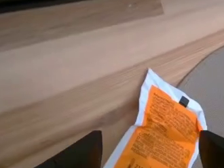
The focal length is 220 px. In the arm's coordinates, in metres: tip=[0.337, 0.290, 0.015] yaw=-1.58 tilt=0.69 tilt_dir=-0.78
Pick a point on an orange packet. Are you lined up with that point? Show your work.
Orange packet: at (159, 151)
Where the gripper would land if lowered straight down: (137, 140)
Gap right in the image ~ 0.015 m
Gap up in the image ~ -0.006 m
Image right, in the arm's axes = (cos(yaw), sin(yaw)) = (cos(-1.58), sin(-1.58)) = (-0.009, -1.000)
Image up, in the arm's axes = (-sin(yaw), cos(yaw)) = (1.000, -0.009)
Move = gap right * image right + gap up * image up = 0.015 * (-0.009, -1.000) + (-0.006) * (1.000, -0.009) = (-0.006, -0.015) m
Target = tip + move = (0.337, 0.290) + (-0.006, -0.015) = (0.331, 0.275) m
Length of the move = sqrt((-0.006)**2 + (-0.015)**2) = 0.016 m
Lined up (within 0.02 m)? 0.016 < 0.02, so yes
